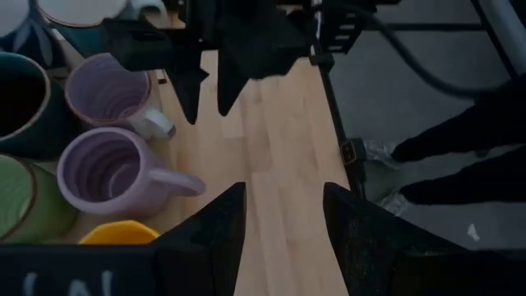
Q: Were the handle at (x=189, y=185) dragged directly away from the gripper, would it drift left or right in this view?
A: left
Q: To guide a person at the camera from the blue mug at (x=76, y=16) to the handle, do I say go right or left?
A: right
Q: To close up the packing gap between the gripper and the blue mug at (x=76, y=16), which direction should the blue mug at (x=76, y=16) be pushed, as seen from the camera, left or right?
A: right
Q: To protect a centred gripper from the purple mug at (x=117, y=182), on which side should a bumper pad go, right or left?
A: left
